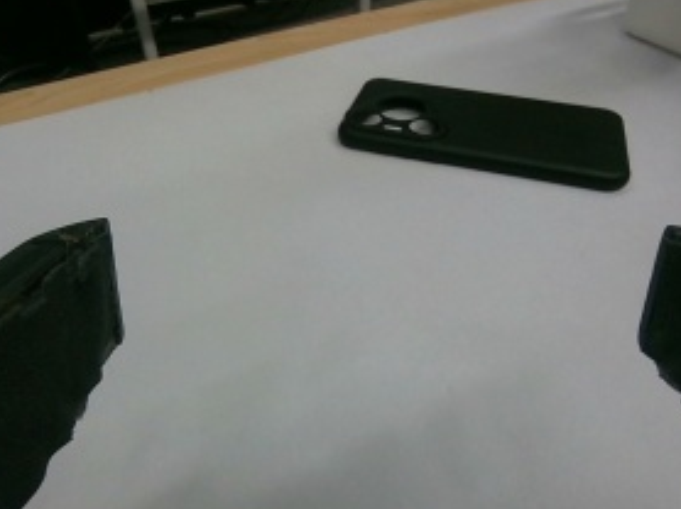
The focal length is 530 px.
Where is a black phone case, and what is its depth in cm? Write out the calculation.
Location: (527, 138)
Opposite edges: (346, 113), (625, 152)
Size in pixels = √((625 - 346)² + (152 - 113)²) = 282 px
Real size ≈ 16.0 cm
Distance from the camera = focal length × real size / size in pixels = 530 × 16.0 / 282 = 30.1 cm
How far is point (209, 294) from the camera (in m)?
0.237
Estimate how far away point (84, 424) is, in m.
0.192
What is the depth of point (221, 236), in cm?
26.5
